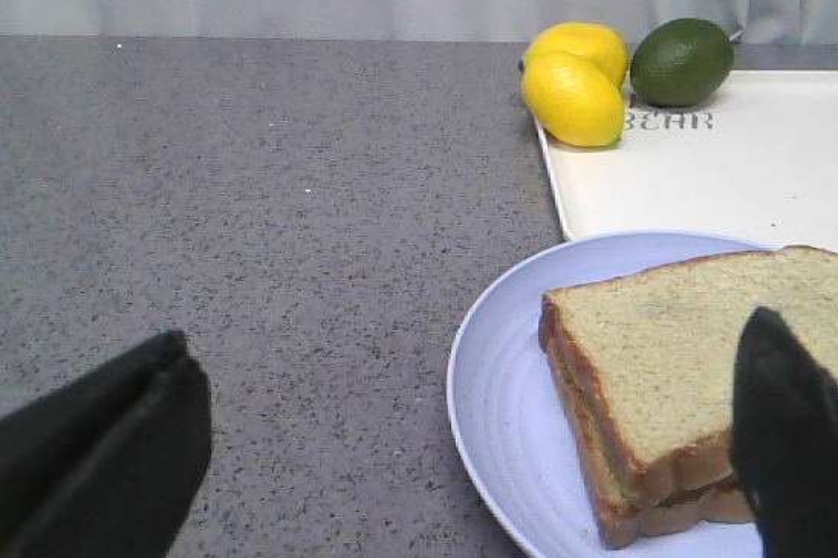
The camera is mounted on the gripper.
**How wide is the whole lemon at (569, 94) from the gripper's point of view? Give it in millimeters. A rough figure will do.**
~54 mm.

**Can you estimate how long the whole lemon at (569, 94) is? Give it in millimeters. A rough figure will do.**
~84 mm.

